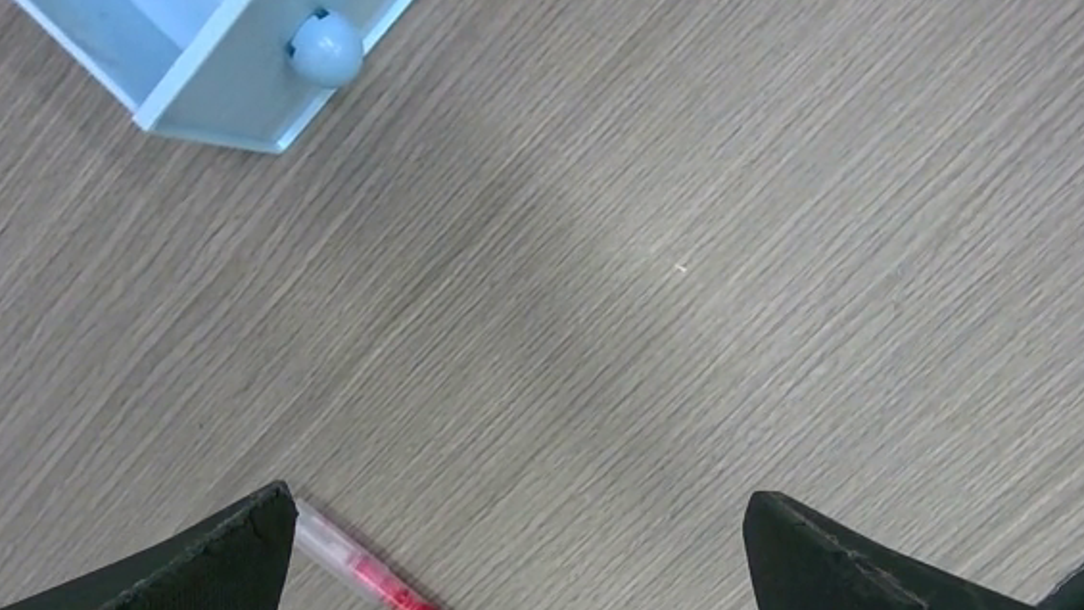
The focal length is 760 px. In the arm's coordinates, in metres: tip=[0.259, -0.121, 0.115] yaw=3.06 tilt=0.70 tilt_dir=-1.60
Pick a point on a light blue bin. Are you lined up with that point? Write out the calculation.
Light blue bin: at (188, 0)
Going straight down, the gripper lands at: (541, 406)
Offset right in the image ~ -0.105 m
Offset up in the image ~ 0.123 m
Image right, in the arm's axes = (cos(yaw), sin(yaw)) = (cos(3.06), sin(3.06)) = (-0.997, 0.082)
Image up, in the arm's axes = (-sin(yaw), cos(yaw)) = (-0.082, -0.997)
Move = offset right * image right + offset up * image up = -0.105 * (-0.997, 0.082) + 0.123 * (-0.082, -0.997) = (0.095, -0.131) m
Goal = tip + move = (0.259, -0.121) + (0.095, -0.131) = (0.354, -0.252) m
Distance to move = sqrt(0.095**2 + (-0.131)**2) = 0.162 m
Lined up (within 0.02 m)? 0.162 >= 0.02, so no
